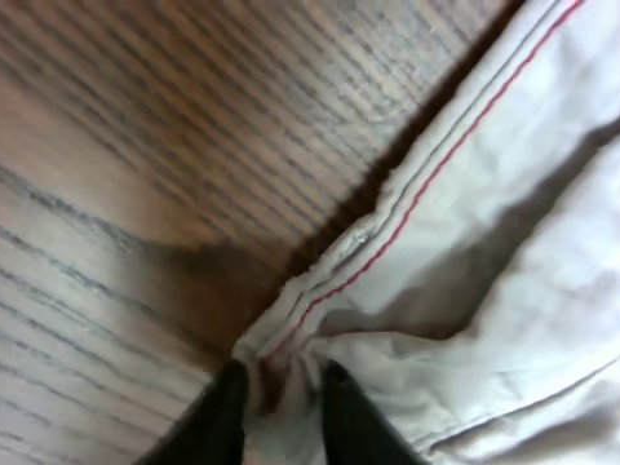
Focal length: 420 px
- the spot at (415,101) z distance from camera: 79 mm.
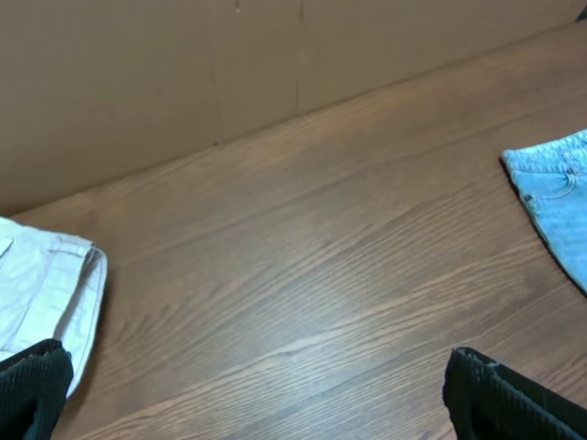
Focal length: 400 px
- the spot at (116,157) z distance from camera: 639 mm.
